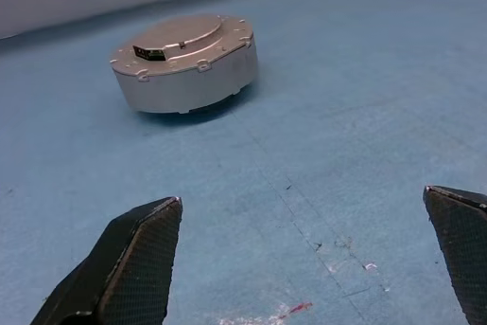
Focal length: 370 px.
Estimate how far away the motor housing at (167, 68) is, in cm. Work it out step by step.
True size ≈ 9.7 cm
Opposite edges: (120, 85), (254, 40)
Apparent size = sqrt((254 - 120)^2 + (85 - 40)^2) = 141 px
Depth = focal length * true size / apparent size = 370 * 9.7 / 141 = 25.5 cm
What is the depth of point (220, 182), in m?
0.209
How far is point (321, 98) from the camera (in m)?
0.262
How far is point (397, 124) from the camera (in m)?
0.230
